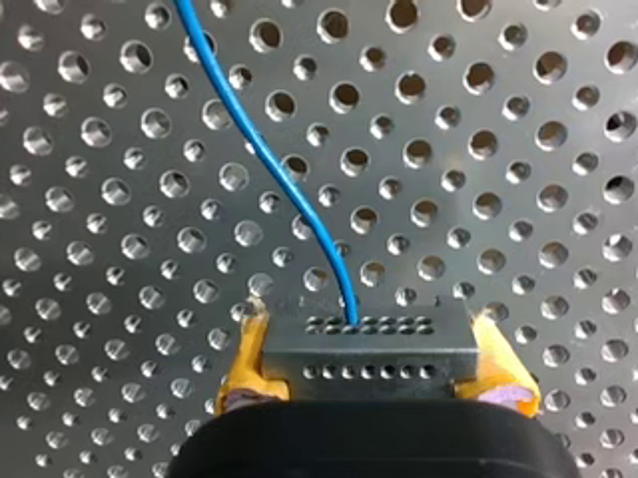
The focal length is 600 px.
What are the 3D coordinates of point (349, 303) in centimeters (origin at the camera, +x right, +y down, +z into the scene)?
(0.7, 1.4, 13.1)

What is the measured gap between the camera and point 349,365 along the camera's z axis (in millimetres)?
123

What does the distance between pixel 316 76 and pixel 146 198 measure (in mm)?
70

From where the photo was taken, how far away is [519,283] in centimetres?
20.3

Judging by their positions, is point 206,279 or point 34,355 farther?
point 34,355

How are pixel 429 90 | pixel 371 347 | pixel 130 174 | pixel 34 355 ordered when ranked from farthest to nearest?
pixel 34 355 → pixel 130 174 → pixel 429 90 → pixel 371 347

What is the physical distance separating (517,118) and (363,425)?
12.3 cm

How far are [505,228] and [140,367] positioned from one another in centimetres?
14.5

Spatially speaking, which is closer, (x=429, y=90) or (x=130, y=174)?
(x=429, y=90)

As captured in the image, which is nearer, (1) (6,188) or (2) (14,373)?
(1) (6,188)

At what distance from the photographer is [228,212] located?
20.3 centimetres

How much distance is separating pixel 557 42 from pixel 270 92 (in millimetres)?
85

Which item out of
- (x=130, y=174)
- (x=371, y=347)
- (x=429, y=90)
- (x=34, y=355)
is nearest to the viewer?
(x=371, y=347)

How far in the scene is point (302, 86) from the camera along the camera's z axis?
0.183m

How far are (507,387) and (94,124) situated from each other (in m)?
0.152

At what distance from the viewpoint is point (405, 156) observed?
18.8cm

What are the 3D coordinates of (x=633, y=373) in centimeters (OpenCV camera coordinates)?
(11.3, 4.9, 21.0)

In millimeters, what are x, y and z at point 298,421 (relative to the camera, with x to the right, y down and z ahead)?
(-3, 27, 90)

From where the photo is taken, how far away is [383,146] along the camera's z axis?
18.8 centimetres

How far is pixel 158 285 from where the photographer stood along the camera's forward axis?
0.715 feet

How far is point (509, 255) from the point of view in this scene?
19.7 cm

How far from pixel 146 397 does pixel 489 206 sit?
0.150 meters

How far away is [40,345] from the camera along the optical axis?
0.770ft
